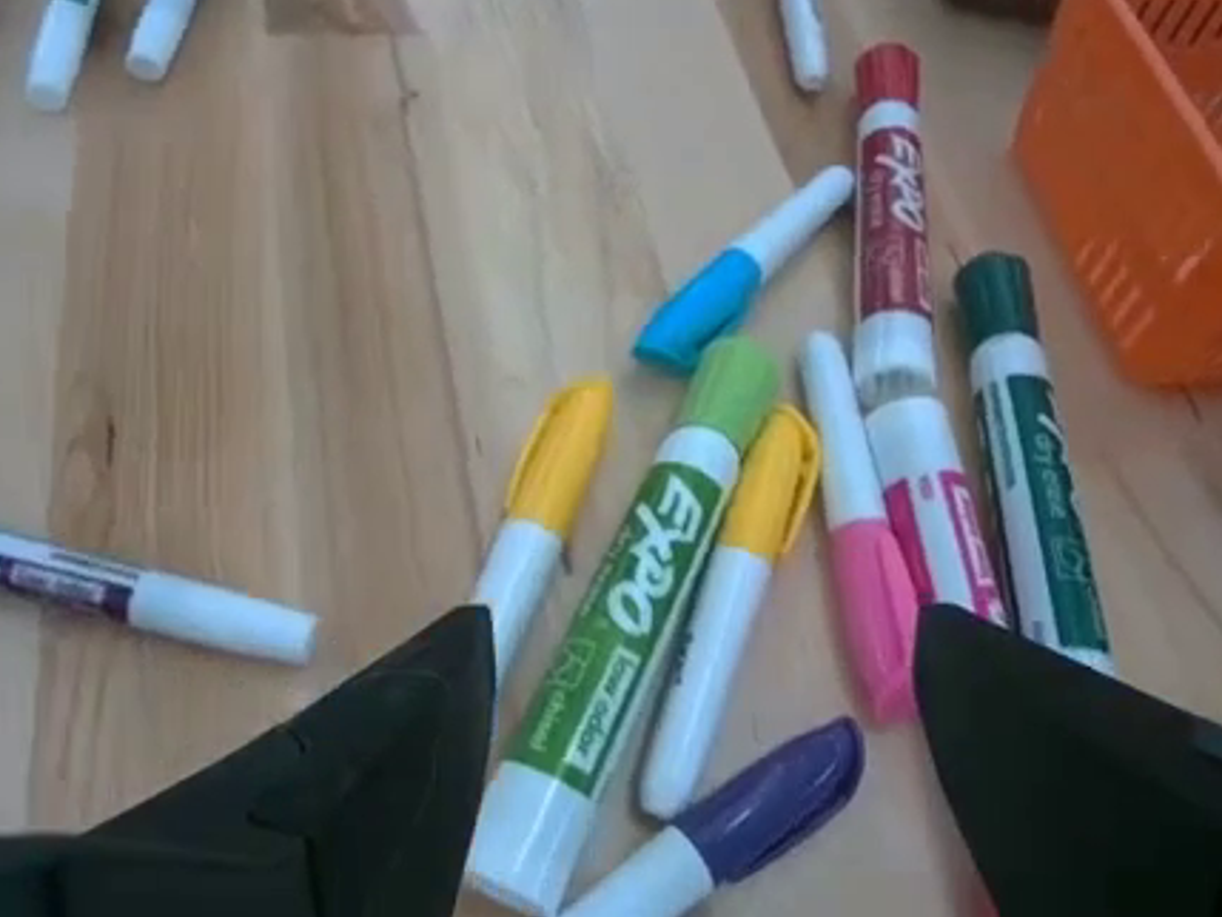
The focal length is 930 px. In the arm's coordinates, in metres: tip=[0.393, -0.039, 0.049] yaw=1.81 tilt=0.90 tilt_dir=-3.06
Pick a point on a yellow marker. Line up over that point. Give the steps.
Yellow marker: pixel (565, 445)
Going straight down, the gripper lands at: (622, 737)
Offset right in the image ≈ -0.011 m
Offset up in the image ≈ 0.058 m
Image right, in the arm's axes = (cos(yaw), sin(yaw)) = (cos(1.81), sin(1.81)) = (-0.237, 0.972)
Image up, in the arm's axes = (-sin(yaw), cos(yaw)) = (-0.972, -0.237)
Move = offset right · image right + offset up · image up = -0.011 · (-0.237, 0.972) + 0.058 · (-0.972, -0.237) = (-0.054, -0.024) m
Goal = tip + move = (0.393, -0.039) + (-0.054, -0.024) = (0.339, -0.063) m
Length of the move = √((-0.054)² + (-0.024)²) = 0.059 m
Lined up already (within 0.02 m)? 0.059 ≥ 0.02, so no
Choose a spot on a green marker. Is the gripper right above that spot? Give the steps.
Green marker: pixel (539, 804)
Going straight down, the gripper lands at: (622, 737)
Offset right in the image ≈ -0.013 m
Offset up in the image ≈ -0.011 m
Image right, in the arm's axes = (cos(yaw), sin(yaw)) = (cos(1.81), sin(1.81)) = (-0.237, 0.972)
Image up, in the arm's axes = (-sin(yaw), cos(yaw)) = (-0.972, -0.237)
Move = offset right · image right + offset up · image up = -0.013 · (-0.237, 0.972) + (-0.011) · (-0.972, -0.237) = (0.014, -0.010) m
Goal = tip + move = (0.393, -0.039) + (0.014, -0.010) = (0.407, -0.049) m
Length of the move = √(0.014² + (-0.010)²) = 0.017 m
Lined up (within 0.02 m)? 0.017 < 0.02, so yes
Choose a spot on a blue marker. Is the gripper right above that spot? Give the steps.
Blue marker: pixel (705, 314)
Going straight down, the gripper lands at: (622, 737)
Offset right in the image ≈ 0.020 m
Offset up in the image ≈ 0.095 m
Image right, in the arm's axes = (cos(yaw), sin(yaw)) = (cos(1.81), sin(1.81)) = (-0.237, 0.972)
Image up, in the arm's axes = (-sin(yaw), cos(yaw)) = (-0.972, -0.237)
Move = offset right · image right + offset up · image up = 0.020 · (-0.237, 0.972) + 0.095 · (-0.972, -0.237) = (-0.097, -0.003) m
Goal = tip + move = (0.393, -0.039) + (-0.097, -0.003) = (0.296, -0.042) m
Length of the move = √((-0.097)² + (-0.003)²) = 0.097 m
Lined up (within 0.02 m)? 0.097 ≥ 0.02, so no
